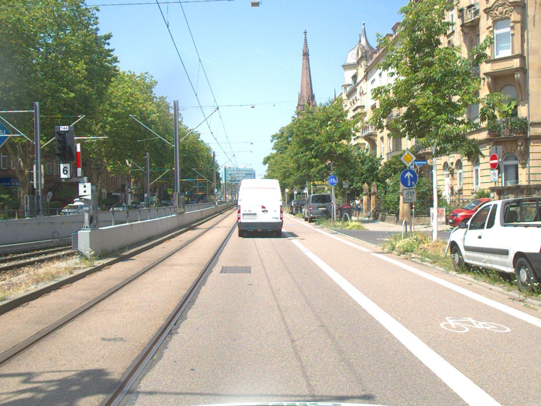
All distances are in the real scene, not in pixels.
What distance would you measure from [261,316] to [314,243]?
13.3m

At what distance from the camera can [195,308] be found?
792 cm

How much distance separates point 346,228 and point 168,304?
22.9 meters

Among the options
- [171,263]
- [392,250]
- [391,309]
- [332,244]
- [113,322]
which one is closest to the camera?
[113,322]

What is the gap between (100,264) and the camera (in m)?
12.6

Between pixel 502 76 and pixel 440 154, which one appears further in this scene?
pixel 502 76

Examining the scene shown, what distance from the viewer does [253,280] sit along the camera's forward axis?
10.7m

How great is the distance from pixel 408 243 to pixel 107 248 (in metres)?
8.66

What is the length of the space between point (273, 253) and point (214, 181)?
164 ft

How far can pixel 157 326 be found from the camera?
6763 millimetres

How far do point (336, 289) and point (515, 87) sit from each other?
27.3 metres

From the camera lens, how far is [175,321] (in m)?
6.93

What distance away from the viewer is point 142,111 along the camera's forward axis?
68.4 meters

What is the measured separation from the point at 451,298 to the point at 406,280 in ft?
6.94

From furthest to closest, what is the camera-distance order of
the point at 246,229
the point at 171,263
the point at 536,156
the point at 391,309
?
the point at 536,156, the point at 246,229, the point at 171,263, the point at 391,309

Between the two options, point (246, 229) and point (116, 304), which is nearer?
point (116, 304)

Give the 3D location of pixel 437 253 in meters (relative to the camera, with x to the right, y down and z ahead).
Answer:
(4.34, 1.25, 14.25)

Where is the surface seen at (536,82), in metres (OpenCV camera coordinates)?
(15.34, -6.63, 31.52)

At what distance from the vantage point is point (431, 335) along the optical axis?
6420 mm

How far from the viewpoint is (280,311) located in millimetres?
7699

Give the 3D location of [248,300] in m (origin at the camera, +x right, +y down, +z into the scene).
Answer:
(-0.34, 1.47, 8.64)

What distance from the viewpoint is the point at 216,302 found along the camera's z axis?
27.6 feet

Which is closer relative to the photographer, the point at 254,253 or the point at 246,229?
the point at 254,253
